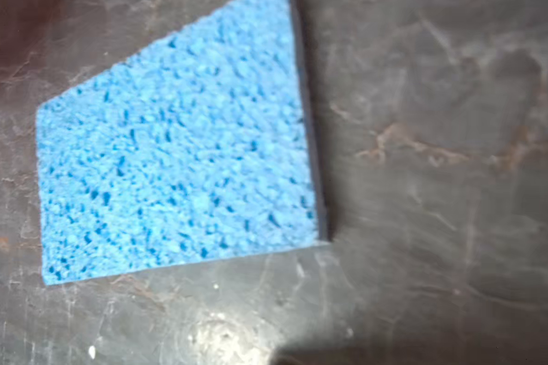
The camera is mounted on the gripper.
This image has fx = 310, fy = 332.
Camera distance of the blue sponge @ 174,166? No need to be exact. About 10 centimeters.
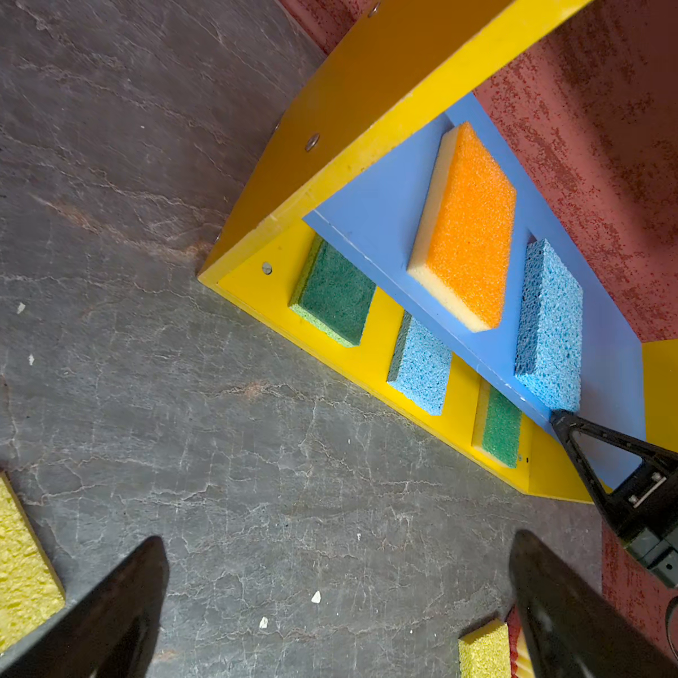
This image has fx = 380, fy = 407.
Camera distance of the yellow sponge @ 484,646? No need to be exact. About 41 centimeters.
